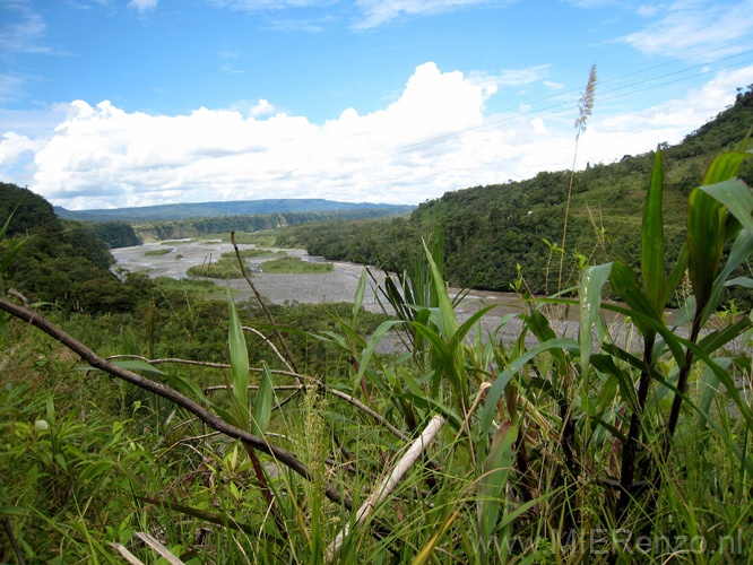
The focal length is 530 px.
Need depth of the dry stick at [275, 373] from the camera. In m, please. Approximately 1.518 m
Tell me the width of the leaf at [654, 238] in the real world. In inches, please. Approximately 2.2 in
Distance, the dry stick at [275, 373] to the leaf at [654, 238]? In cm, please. Approximately 108.5 cm
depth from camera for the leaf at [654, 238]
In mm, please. Approximately 1370 mm
